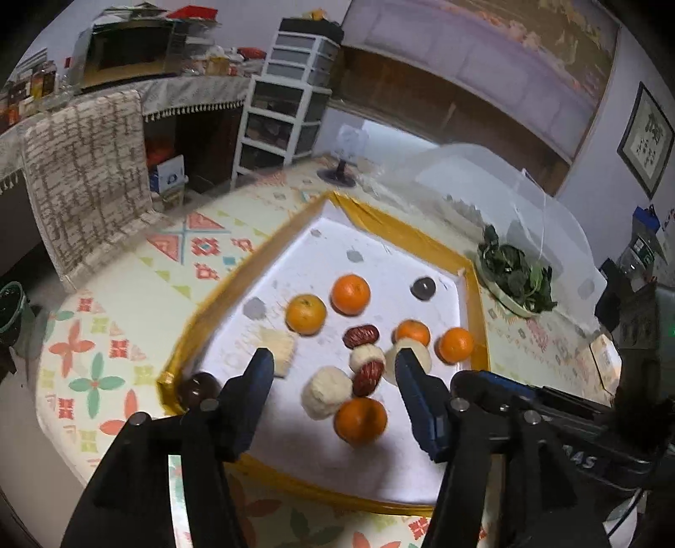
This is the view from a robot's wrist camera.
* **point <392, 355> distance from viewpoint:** 196mm
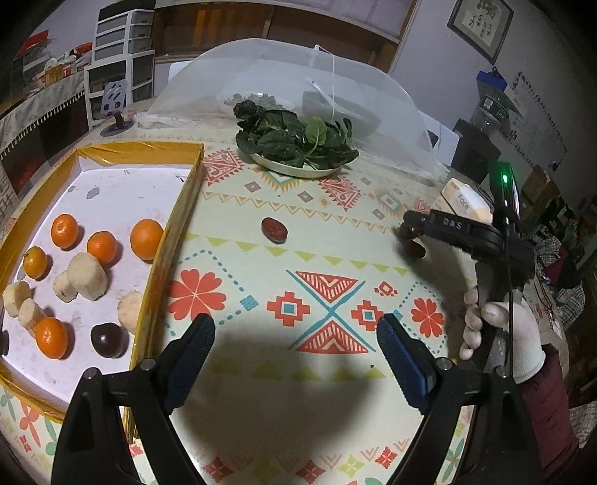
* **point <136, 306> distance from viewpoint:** 134mm
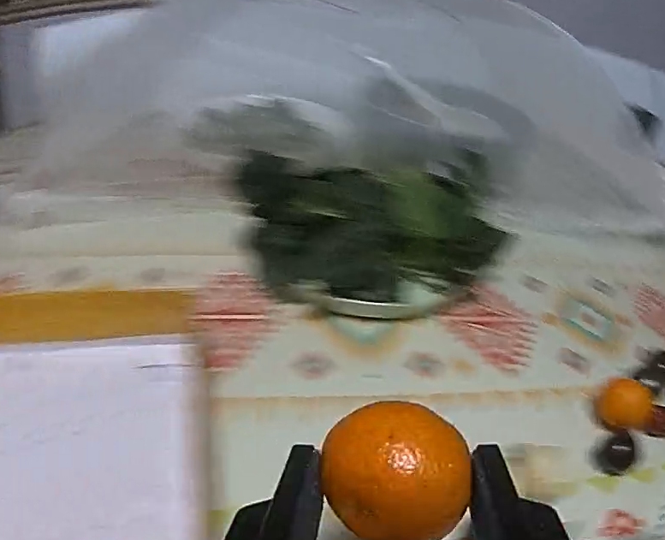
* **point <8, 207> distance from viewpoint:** 415mm
